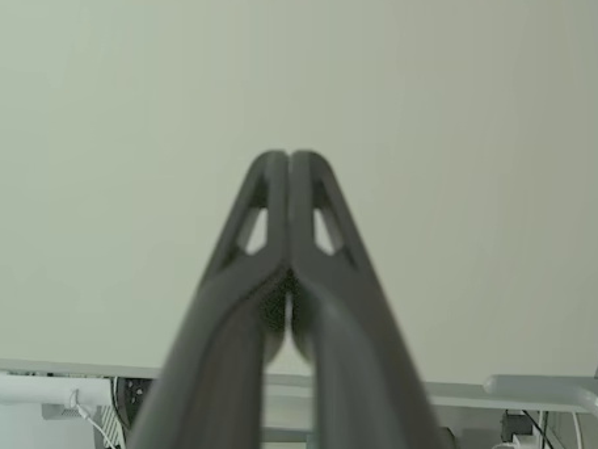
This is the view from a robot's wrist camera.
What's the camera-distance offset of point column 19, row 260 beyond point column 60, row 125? 5.3 inches
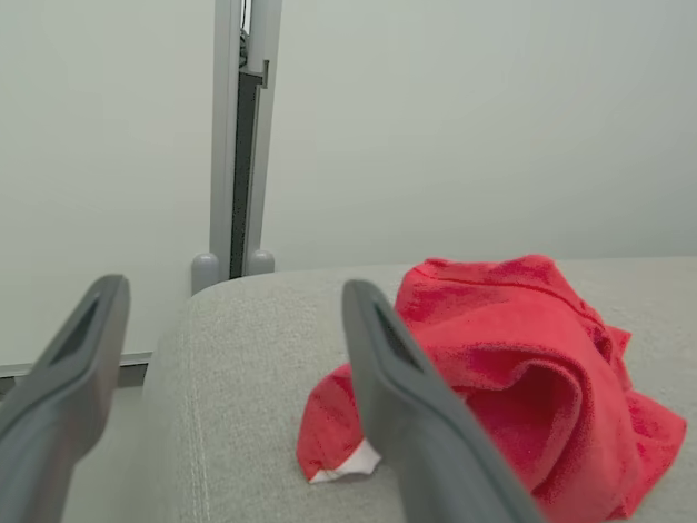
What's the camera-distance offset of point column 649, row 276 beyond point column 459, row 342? 12.2 inches
